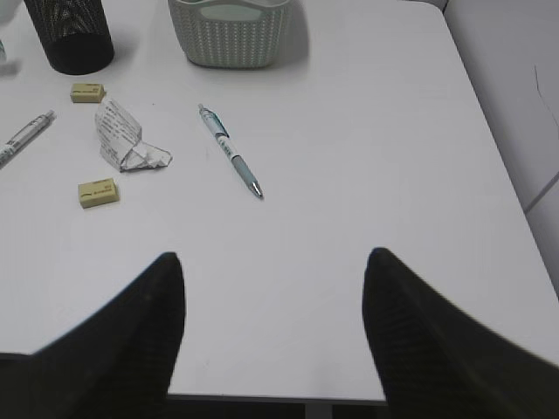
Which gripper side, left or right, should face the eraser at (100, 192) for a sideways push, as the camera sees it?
left
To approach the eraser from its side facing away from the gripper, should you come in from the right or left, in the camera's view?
left
